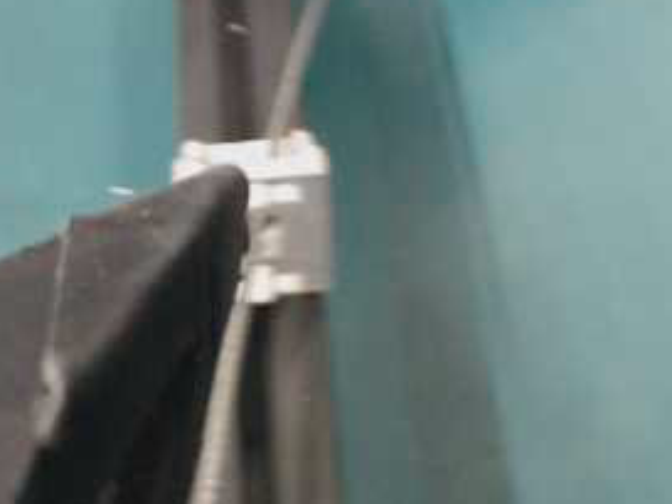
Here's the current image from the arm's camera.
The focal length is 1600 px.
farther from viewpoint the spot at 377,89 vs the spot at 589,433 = The spot at 377,89
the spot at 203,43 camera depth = 0.26 m
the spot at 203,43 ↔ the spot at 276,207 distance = 0.06 m
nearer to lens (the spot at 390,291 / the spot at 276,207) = The spot at 276,207
